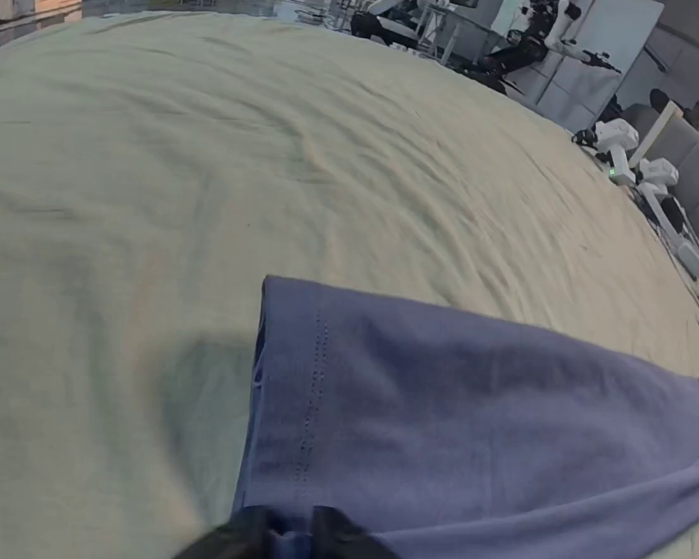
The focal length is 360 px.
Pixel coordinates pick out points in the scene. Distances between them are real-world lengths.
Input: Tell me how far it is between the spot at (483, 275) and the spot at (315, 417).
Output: 16.6 centimetres
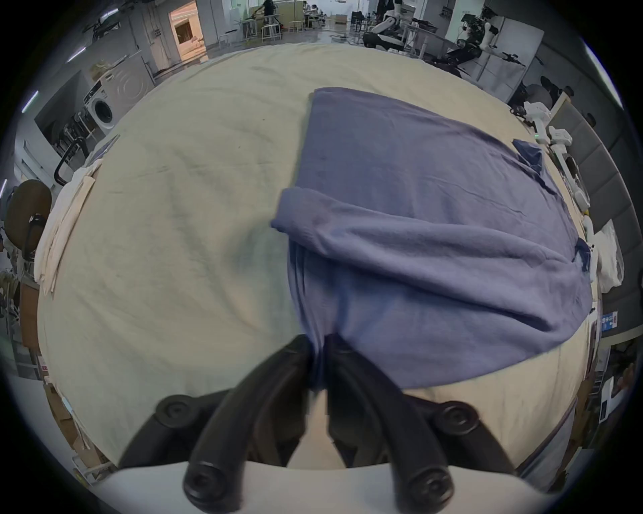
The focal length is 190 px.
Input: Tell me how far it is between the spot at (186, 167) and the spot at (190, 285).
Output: 14.6 centimetres
